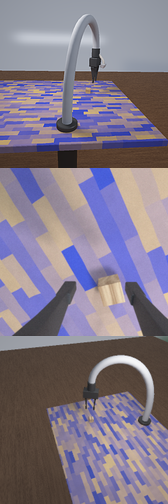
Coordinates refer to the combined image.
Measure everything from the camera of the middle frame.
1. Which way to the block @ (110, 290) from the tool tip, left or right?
Right
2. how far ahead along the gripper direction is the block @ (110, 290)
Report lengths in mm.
Approximately 49 mm
